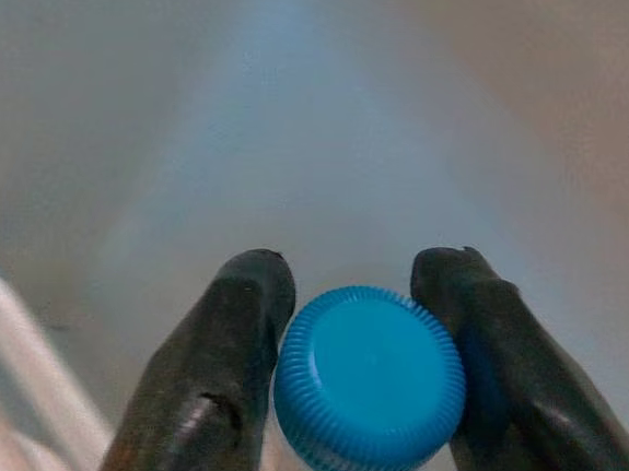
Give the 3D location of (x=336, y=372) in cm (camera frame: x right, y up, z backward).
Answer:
(0.3, -2.1, -6.8)

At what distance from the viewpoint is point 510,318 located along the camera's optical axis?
70 mm

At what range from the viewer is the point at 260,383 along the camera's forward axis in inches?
2.58

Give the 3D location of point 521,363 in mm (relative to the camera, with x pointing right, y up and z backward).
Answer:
(29, -18, -62)

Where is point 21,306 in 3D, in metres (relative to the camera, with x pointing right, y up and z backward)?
(-0.106, -0.026, -0.157)

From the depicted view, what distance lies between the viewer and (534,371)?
61 mm

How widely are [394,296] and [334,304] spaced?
11 mm

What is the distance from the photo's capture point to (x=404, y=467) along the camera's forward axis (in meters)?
0.07

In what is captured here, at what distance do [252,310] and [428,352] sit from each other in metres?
0.03

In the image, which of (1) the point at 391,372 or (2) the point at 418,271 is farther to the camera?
(2) the point at 418,271

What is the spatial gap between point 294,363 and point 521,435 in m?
0.03

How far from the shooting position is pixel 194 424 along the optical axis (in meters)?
0.06

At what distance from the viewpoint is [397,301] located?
0.08 m

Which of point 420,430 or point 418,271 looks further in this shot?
point 418,271

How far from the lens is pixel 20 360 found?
15.0 centimetres

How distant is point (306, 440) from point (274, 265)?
0.03 metres

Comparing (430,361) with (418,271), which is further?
(418,271)

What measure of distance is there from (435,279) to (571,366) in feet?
0.09

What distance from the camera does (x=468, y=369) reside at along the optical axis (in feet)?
0.23

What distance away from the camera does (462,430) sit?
0.07 meters
